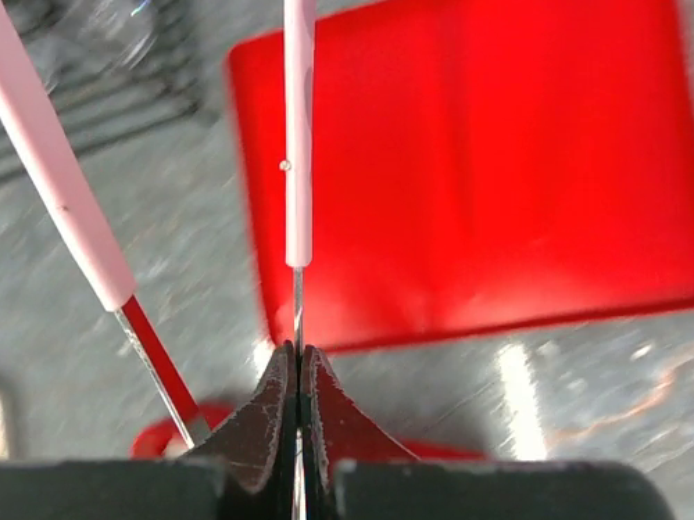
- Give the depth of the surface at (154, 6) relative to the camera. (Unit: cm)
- 35 cm
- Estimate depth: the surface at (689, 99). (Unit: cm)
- 29 cm
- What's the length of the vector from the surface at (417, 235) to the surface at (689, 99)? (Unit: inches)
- 6 in
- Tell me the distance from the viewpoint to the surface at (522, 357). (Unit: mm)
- 308 mm
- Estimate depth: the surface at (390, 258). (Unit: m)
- 0.32 m
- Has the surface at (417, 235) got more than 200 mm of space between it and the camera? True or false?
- True
